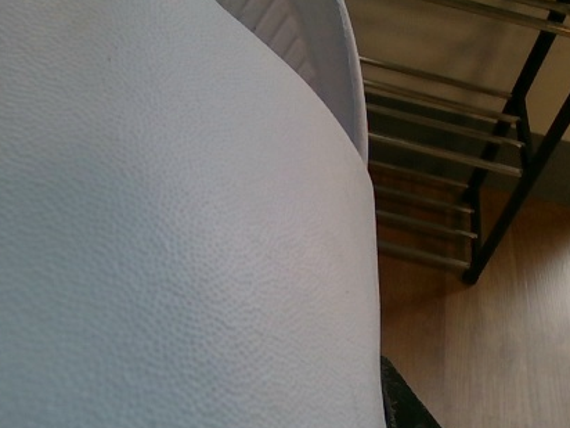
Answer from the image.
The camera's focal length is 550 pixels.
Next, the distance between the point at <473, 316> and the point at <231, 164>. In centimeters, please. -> 70.0
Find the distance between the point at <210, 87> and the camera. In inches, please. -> 2.7
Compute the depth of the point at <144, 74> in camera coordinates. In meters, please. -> 0.066
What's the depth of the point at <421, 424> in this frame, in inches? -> 2.8
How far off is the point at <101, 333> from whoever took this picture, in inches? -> 2.2
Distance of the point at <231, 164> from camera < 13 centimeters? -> yes
